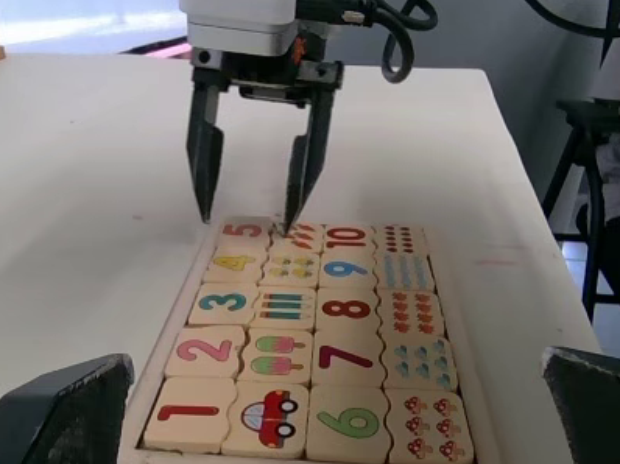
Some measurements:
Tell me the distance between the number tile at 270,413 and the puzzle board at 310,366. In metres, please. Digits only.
0.033
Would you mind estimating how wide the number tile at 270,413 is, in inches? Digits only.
1.1
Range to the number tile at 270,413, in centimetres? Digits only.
21.9
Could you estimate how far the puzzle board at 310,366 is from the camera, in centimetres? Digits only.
24.4
